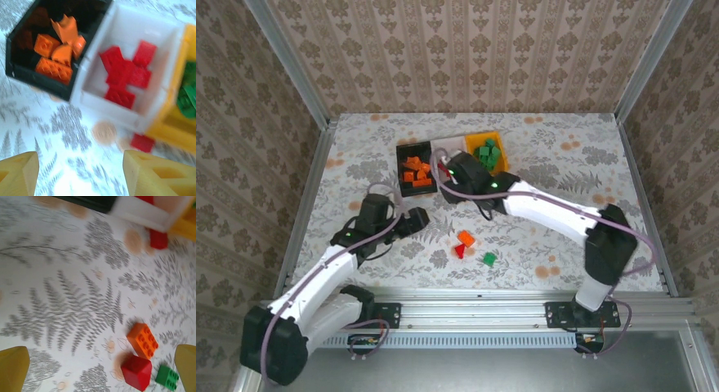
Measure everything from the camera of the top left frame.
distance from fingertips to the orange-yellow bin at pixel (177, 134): 19.1 centimetres
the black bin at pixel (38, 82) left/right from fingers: left: 6.5 centimetres
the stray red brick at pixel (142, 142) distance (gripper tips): 18.7 centimetres
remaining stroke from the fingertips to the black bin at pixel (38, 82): 17.6 centimetres
